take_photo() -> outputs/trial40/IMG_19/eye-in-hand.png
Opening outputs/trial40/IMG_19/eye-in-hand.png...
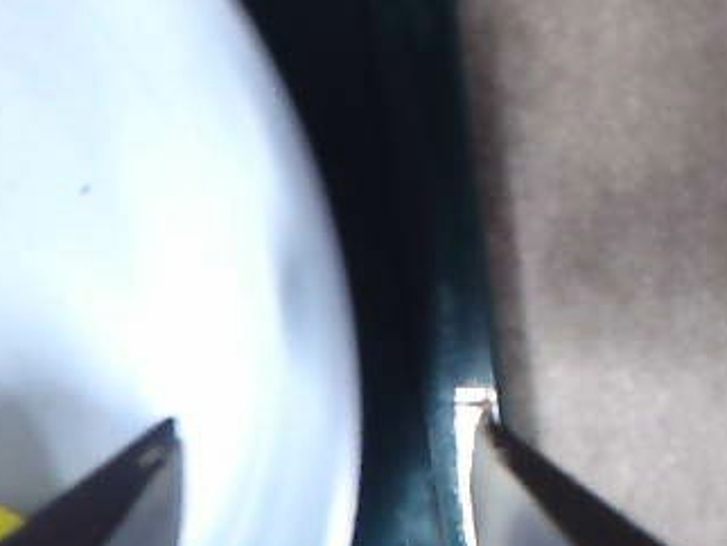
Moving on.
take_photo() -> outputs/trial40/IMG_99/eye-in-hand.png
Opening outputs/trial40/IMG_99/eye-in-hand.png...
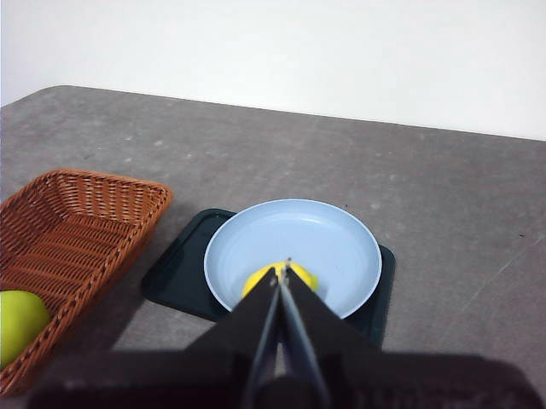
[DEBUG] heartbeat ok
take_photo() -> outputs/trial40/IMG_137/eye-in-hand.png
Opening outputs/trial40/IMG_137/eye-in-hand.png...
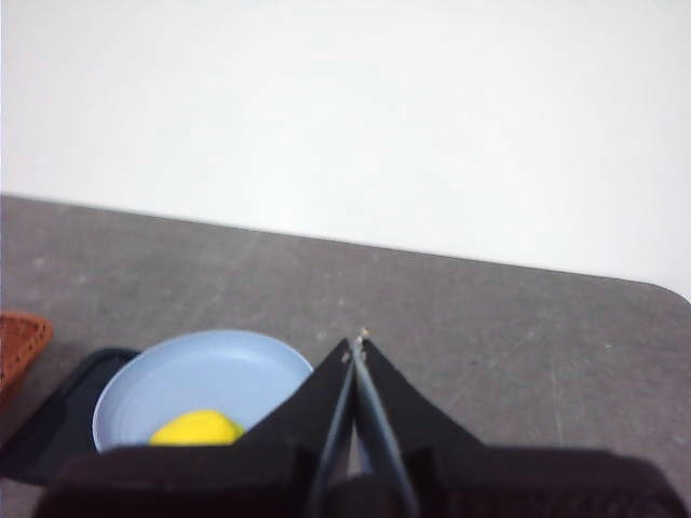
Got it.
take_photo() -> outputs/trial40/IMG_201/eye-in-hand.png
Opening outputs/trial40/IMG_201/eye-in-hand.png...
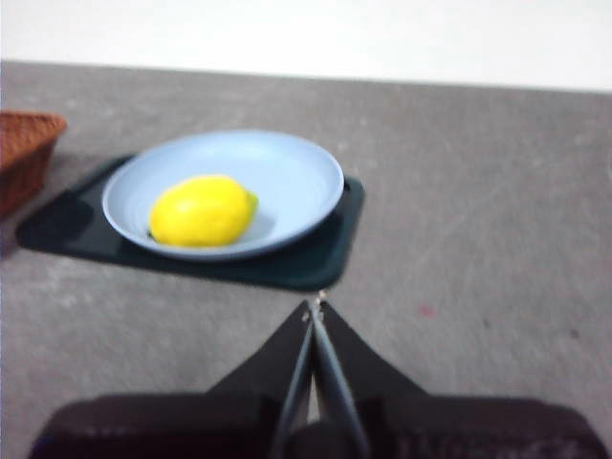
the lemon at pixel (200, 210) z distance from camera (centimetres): 29.7
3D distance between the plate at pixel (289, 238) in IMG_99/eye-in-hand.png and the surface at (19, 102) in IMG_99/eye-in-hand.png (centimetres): 76.0
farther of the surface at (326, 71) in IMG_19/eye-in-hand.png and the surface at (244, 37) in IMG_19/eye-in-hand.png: surface at (326, 71) in IMG_19/eye-in-hand.png
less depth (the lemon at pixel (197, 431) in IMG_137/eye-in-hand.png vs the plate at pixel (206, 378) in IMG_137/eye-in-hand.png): lemon
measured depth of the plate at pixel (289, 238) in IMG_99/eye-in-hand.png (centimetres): 48.2
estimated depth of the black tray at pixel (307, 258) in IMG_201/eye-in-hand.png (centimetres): 32.5
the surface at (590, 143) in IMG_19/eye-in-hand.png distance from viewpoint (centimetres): 14.4
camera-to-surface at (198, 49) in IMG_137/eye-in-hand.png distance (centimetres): 70.8
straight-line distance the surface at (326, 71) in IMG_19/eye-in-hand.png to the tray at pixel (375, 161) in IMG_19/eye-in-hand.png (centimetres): 1.5
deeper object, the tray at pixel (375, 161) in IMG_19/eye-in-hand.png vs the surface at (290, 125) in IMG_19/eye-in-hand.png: tray at pixel (375, 161) in IMG_19/eye-in-hand.png
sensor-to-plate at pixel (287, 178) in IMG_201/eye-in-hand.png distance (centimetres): 40.7
